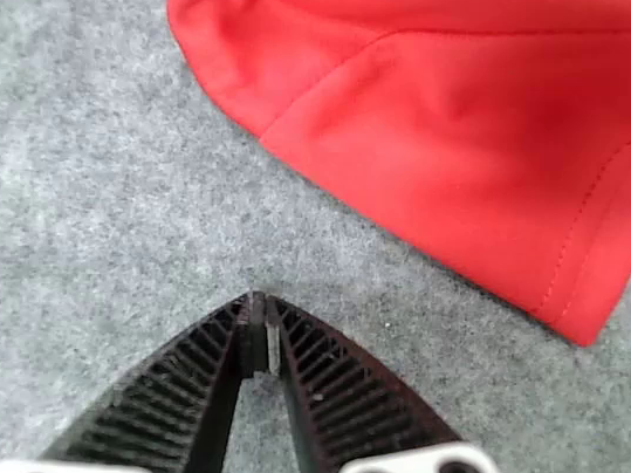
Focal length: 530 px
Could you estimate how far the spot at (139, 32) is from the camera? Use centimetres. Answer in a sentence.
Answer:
The spot at (139, 32) has a depth from the camera of 13.3 cm.
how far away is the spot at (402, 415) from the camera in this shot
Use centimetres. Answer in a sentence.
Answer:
In this image, the depth of the spot at (402, 415) is roughly 8.9 cm.
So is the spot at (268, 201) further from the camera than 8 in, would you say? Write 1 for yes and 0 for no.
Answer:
0
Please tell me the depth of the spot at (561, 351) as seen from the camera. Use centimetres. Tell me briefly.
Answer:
The depth of the spot at (561, 351) is 13.8 cm.
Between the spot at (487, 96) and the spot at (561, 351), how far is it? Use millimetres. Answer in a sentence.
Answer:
The vector from the spot at (561, 351) to the spot at (487, 96) has a length of 66 mm.
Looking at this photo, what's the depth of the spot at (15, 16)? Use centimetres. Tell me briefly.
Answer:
The depth of the spot at (15, 16) is 13.0 cm.
